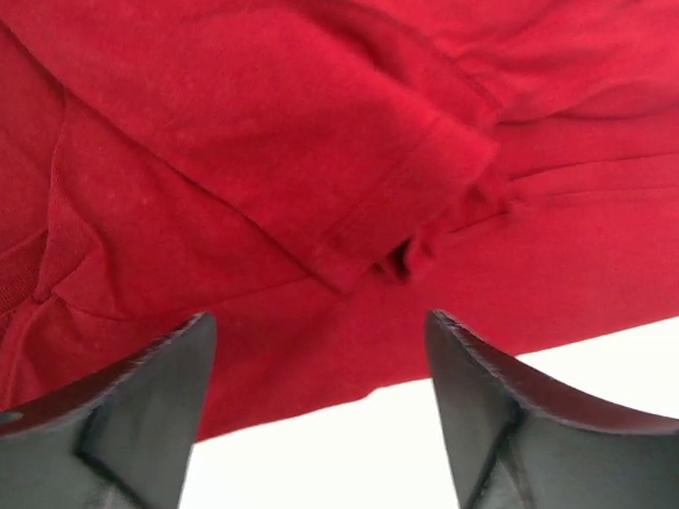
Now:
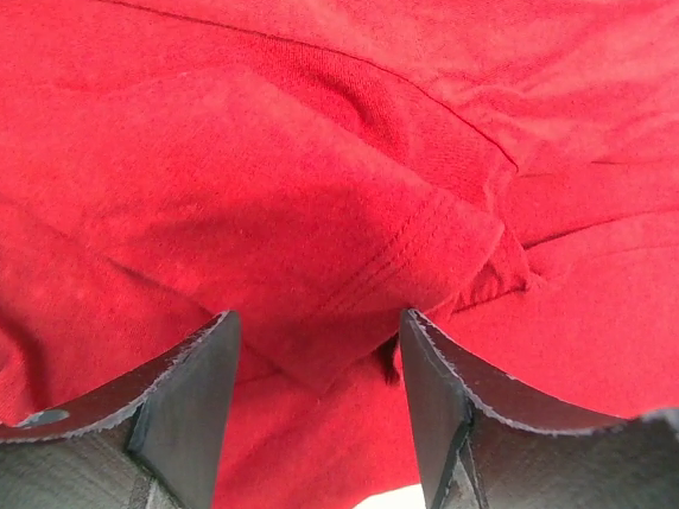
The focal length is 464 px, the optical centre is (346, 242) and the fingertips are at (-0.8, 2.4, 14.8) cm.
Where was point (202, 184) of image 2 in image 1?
[258, 102]
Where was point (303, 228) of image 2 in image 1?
[337, 142]
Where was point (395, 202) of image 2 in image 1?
[413, 119]
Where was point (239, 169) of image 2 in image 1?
[289, 89]
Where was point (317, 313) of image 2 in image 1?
[343, 220]
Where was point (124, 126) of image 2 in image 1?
[198, 50]
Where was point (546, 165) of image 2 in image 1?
[522, 114]
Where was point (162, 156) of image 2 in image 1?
[228, 76]
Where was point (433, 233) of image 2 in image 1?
[441, 147]
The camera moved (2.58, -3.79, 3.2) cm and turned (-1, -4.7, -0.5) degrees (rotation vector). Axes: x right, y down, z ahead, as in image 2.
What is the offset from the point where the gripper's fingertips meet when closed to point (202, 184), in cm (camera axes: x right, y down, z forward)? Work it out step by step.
Match in image 1: (258, 102)
Lens distortion: small
Corrected for the turn = (258, 102) rotated by (1, 4.7, 0.5) degrees = (298, 94)
Disparity in x = 298 - 202 = 96 px
Pixels from centre = 298 - 346 = -48 px
Depth = (focal length × move right - pixels from centre × move ahead) / disparity = (464 × 2.58 - (-48) × 3.2) / 96 = (1197.12 - (-153.6)) / 96 = 1350.72 / 96 = 14.1 cm
Right of the camera = (x - centre x) × depth / focal length = (202 - 346) × 14.1 / 464 = -4.4 cm
Down from the camera = (y - centre y) × depth / focal length = (184 - 242) × 14.1 / 464 = -1.8 cm
From the fingertips = (right, down, depth) - fingertips = (-4.4, -1.8, 14.1) - (-0.8, 2.4, 14.8) = (-3.6, -4.2, -0.7) cm
Between the fingers? no
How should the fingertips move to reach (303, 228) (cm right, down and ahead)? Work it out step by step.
Match in image 1: (337, 142)
Lens distortion: small
Corrected for the turn = (337, 142) rotated by (1, 4.7, 0.5) degrees = (376, 133)
Disparity in y = 133 - 228 = -95 px
Pixels from centre = 133 - 242 = -109 px
Depth = (focal length × move down - pixels from centre × move ahead) / disparity = (464 × (-3.79) - (-109) × 3.2) / (-95) = (-1758.56 - (-348.8)) / (-95) = -1409.76 / (-95) = 14.8 cm
Right of the camera = (x - centre x) × depth / focal length = (303 - 346) × 14.8 / 464 = -1.4 cm
Down from the camera = (y - centre y) × depth / focal length = (228 - 242) × 14.8 / 464 = -0.4 cm
From the fingertips = (right, down, depth) - fingertips = (-1.4, -0.4, 14.8) - (-0.8, 2.4, 14.8) = (-0.6, -2.8, 0.0) cm
Between the fingers? no
